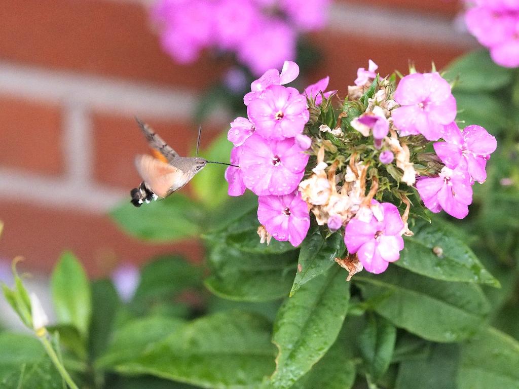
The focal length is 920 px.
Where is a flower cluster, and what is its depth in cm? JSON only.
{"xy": [354, 159], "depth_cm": 34.5}
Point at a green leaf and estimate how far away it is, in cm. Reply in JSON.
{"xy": [426, 304], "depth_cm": 40.5}
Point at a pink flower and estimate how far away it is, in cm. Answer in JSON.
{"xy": [376, 238], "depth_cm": 34.4}
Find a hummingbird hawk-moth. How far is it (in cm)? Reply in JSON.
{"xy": [164, 168], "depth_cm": 38.3}
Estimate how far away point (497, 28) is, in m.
0.46
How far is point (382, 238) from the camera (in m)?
0.34
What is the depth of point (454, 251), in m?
0.38
